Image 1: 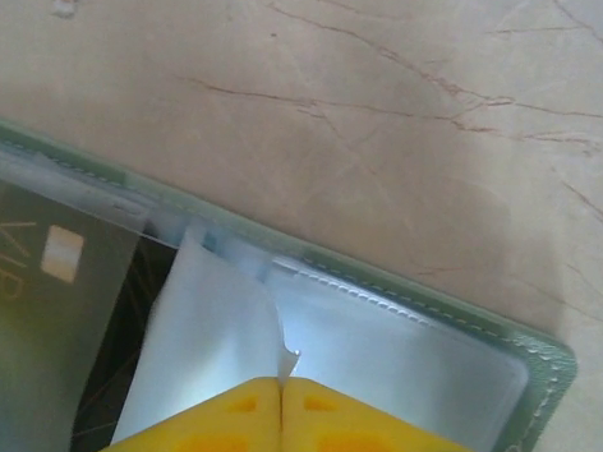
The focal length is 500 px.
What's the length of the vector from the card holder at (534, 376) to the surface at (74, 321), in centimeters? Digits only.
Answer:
10.1
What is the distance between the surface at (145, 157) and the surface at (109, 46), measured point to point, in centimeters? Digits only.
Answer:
2.4
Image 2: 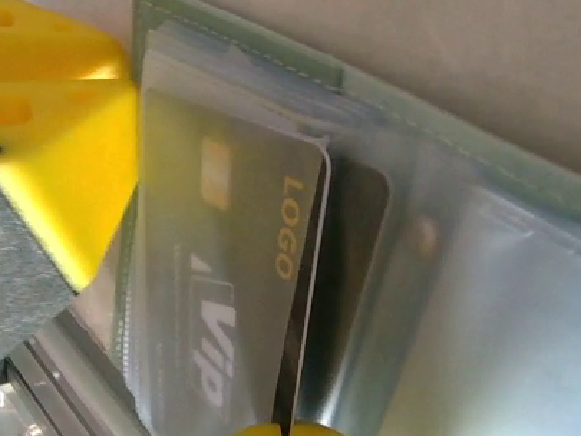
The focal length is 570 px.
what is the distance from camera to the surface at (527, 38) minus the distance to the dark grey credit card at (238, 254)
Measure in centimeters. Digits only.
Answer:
-2.9
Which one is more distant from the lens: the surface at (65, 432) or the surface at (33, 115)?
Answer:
surface at (65, 432)
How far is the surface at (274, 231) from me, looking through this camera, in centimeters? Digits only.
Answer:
9.3
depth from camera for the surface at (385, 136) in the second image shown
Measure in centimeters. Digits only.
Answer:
8.5
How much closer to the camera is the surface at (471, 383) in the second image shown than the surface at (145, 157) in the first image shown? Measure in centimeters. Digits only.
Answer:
2.5
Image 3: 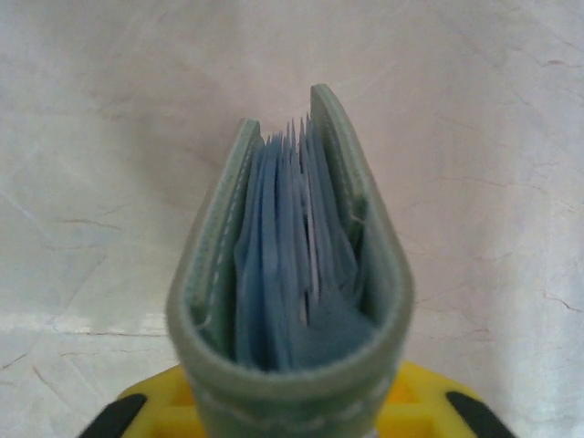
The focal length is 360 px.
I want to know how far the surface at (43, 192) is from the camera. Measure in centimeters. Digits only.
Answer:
10.9
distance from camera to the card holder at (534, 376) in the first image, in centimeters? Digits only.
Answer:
10.7
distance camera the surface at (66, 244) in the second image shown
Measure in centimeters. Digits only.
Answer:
10.1
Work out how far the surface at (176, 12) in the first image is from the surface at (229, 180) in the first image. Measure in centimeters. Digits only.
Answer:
3.6
